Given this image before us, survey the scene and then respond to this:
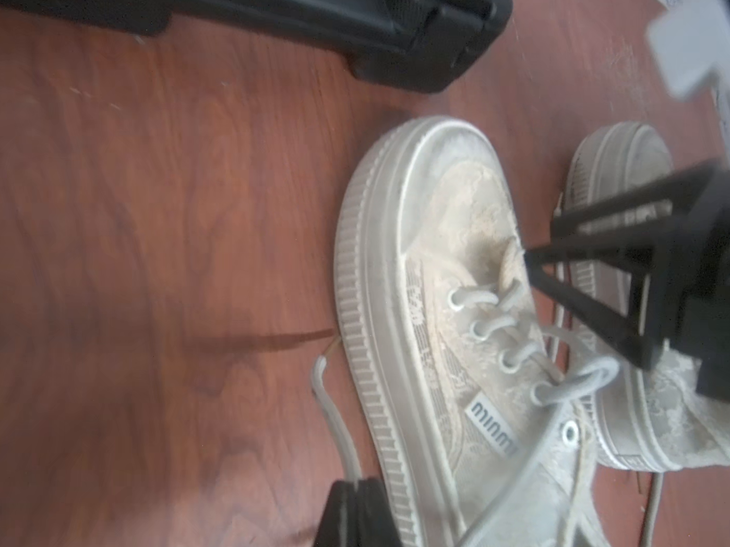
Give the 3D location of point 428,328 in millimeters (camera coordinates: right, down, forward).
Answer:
(25, 22, 142)

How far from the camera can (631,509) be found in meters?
0.267

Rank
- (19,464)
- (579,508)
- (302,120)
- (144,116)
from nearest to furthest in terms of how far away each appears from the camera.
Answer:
(19,464) < (579,508) < (144,116) < (302,120)

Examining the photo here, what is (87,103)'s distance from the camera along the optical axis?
0.140 metres

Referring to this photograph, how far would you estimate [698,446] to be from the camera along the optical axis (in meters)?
0.206

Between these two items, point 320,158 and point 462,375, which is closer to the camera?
point 462,375

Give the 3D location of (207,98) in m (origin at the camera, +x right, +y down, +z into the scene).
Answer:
(-0.073, -0.075, 0.164)

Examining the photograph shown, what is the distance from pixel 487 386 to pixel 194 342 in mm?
119

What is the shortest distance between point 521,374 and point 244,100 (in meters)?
0.171

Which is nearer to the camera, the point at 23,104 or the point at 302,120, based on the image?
the point at 23,104

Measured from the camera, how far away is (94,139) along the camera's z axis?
0.454 ft

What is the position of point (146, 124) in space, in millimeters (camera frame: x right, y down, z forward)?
(-92, -58, 149)

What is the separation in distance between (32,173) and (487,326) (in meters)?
0.182

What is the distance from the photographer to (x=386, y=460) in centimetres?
16.2

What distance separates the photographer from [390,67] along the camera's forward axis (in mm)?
198

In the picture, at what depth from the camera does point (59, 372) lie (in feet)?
0.387

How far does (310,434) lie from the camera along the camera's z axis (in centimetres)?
15.5

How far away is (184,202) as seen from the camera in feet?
0.491

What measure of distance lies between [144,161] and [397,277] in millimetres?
113

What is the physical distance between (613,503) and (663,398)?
0.324 ft

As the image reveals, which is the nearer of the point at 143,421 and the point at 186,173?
the point at 143,421

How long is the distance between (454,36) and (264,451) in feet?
0.675

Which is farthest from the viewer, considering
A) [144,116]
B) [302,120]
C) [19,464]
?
[302,120]
